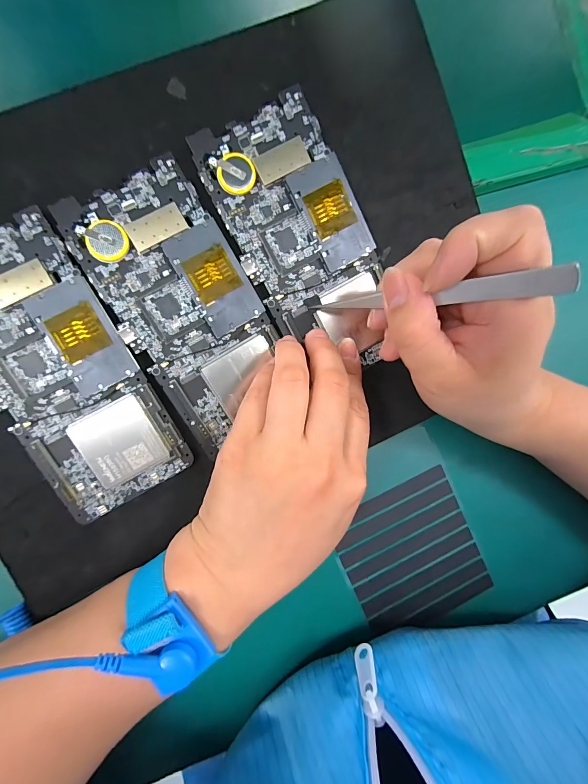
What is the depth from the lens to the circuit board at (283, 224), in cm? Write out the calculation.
Opposite edges: (247, 120), (367, 364)
Real size across the line of sight ≈ 15.7 cm
Size in pixels = √((367 − 247)² + (364 − 120)²) = 272 px
Focal length ≈ 350 px
Distance from the camera = focal length × real size / size in pixels = 350 × 15.7 / 272 = 20.2 cm
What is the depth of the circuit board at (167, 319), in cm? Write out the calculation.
Opposite edges: (51, 205), (216, 453)
Real size across the line of sight ≈ 16.6 cm
Size in pixels = √((216 − 51)² + (453 − 205)²) = 298 px
Distance from the camera = focal length × real size / size in pixels = 350 × 16.6 / 298 = 19.5 cm
